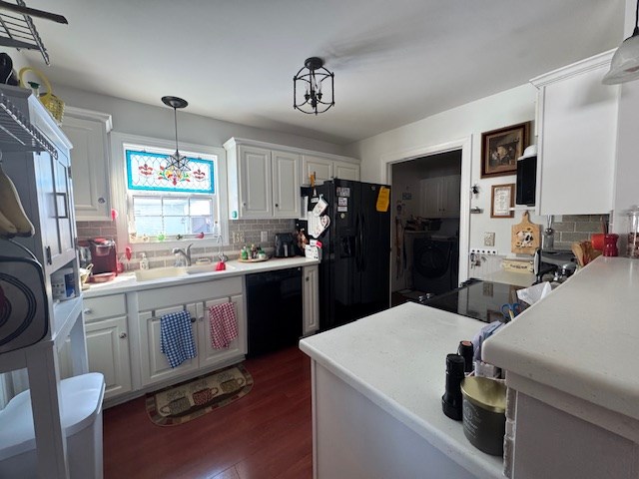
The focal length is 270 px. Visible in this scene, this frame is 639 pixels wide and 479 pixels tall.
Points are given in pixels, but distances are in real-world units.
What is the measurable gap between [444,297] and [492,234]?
137 centimetres

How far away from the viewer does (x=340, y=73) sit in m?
1.93

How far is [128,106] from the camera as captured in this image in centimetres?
230

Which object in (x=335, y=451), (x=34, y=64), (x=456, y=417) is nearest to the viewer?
(x=456, y=417)

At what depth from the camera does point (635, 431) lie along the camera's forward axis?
11.2 inches

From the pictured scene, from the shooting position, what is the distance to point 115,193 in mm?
2250

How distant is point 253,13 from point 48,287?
1496mm

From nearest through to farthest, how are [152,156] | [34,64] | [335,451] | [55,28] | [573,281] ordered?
[573,281]
[335,451]
[55,28]
[34,64]
[152,156]

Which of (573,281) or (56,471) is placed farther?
(56,471)

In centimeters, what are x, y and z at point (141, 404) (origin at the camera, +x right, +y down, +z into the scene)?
(-126, 116, 188)

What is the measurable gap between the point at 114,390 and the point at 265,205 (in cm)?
189

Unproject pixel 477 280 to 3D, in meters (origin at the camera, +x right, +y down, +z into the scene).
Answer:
(1.10, 0.29, 1.86)

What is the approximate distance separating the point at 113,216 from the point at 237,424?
1882 mm

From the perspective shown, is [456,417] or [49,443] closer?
[456,417]

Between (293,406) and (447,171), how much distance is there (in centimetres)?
437

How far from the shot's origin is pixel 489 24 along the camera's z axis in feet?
4.75

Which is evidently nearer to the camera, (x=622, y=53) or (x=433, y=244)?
(x=622, y=53)

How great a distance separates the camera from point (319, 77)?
2008mm

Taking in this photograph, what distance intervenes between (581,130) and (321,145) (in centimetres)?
265

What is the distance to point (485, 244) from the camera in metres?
2.44

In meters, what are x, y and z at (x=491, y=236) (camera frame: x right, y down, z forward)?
(1.54, -0.03, 2.39)

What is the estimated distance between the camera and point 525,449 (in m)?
0.38

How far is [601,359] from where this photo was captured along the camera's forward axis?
1.08ft
